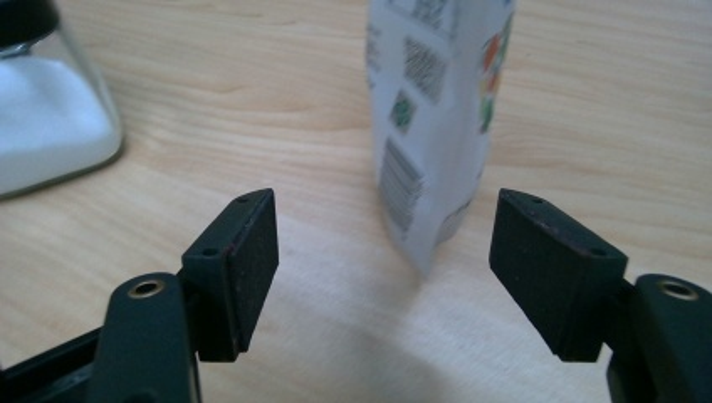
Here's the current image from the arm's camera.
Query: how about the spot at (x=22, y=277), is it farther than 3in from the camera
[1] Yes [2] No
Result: 1
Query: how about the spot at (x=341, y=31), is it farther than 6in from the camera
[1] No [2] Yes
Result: 2
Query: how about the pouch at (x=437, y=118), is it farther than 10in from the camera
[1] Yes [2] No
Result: 2
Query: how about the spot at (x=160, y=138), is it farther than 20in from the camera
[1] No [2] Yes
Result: 1
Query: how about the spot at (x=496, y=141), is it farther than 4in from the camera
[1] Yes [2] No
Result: 1
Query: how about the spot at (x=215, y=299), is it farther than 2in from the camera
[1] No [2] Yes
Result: 2
